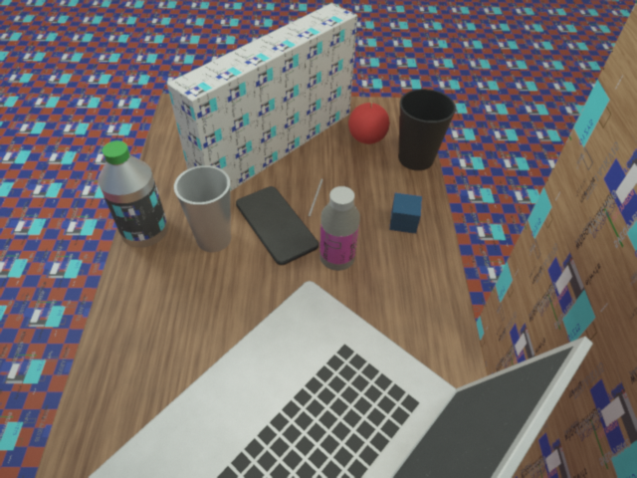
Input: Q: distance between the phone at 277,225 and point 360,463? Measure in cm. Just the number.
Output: 34.9
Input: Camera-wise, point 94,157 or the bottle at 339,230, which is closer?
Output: bottle at 339,230
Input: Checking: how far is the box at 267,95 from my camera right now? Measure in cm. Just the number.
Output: 74.5
